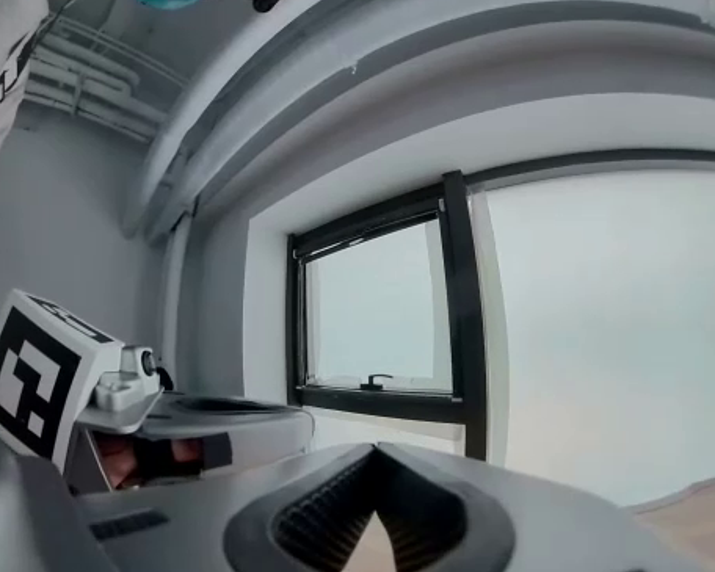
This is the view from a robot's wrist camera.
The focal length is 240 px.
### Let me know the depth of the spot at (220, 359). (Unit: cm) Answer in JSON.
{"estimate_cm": 113.8}

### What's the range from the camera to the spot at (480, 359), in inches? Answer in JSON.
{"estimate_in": 26.8}

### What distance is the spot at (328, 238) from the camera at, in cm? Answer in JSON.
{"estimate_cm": 123.1}

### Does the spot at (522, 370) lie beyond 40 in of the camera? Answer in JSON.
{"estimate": false}

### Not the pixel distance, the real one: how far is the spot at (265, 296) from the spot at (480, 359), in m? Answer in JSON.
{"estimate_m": 1.021}

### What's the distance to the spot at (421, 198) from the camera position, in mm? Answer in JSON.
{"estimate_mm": 977}

